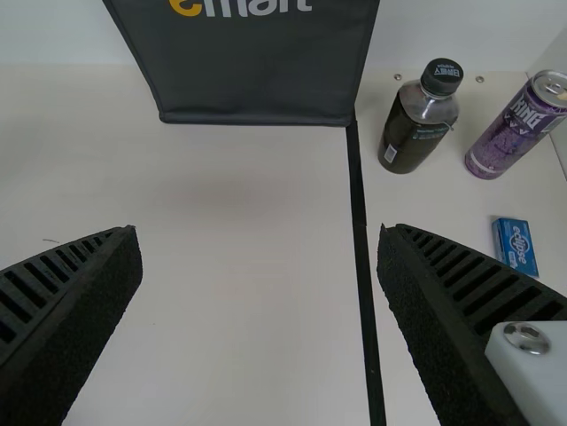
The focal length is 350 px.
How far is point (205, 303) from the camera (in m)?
0.426
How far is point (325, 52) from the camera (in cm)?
42.6
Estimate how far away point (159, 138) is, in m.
0.529
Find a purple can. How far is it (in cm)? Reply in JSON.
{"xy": [519, 123], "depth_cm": 40.6}
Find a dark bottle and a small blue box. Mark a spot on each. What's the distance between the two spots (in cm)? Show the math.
Dark bottle: pixel (420, 114), depth ≈ 39.8 cm
Small blue box: pixel (516, 245), depth ≈ 44.4 cm
Offset in the image plane ≈ 21.0 cm
Depth offset = 44.4 - 39.8 = 4.6 cm
Total distance = √(offset in the image plane² + depth offset²) = √(21.0² + 4.6²) = 21.5 cm
